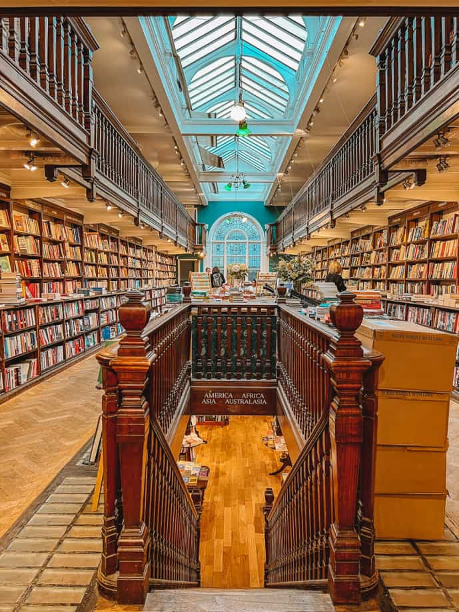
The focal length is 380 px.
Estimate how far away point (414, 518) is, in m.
2.066
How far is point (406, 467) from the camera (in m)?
2.096
